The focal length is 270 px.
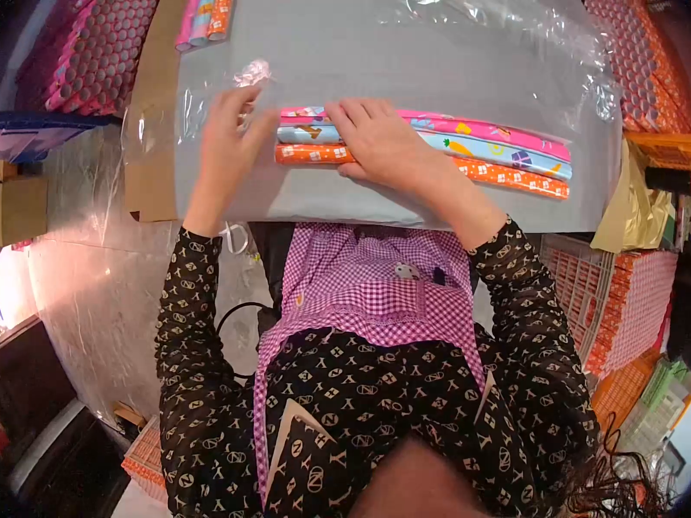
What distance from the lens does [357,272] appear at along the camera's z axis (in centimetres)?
41.2

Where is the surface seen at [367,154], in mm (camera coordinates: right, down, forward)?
(23, -114, 274)

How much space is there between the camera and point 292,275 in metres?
0.435

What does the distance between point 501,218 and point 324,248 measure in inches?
11.17

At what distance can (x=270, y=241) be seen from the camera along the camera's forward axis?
44.3 centimetres

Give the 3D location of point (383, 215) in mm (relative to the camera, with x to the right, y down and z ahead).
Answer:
(52, -60, 362)

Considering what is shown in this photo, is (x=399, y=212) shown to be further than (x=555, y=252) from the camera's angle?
No

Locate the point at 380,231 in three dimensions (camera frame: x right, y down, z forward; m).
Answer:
(0.071, -0.055, 0.534)

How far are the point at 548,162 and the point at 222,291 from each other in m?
1.014

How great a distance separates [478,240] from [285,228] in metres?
0.296

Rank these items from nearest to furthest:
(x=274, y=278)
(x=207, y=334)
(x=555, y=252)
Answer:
(x=207, y=334) → (x=274, y=278) → (x=555, y=252)

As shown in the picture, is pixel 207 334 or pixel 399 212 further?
pixel 399 212

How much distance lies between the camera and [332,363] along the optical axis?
23.1cm

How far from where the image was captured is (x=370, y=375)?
20.8cm

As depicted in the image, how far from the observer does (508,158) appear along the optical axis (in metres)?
0.310

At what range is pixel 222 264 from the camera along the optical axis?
0.884 metres

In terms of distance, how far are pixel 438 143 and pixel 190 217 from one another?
31.4cm

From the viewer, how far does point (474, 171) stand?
1.037ft

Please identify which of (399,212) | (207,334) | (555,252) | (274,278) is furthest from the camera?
(555,252)

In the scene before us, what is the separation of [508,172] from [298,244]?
0.349m

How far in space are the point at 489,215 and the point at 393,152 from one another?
0.429 ft

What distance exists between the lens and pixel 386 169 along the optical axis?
27.1 cm
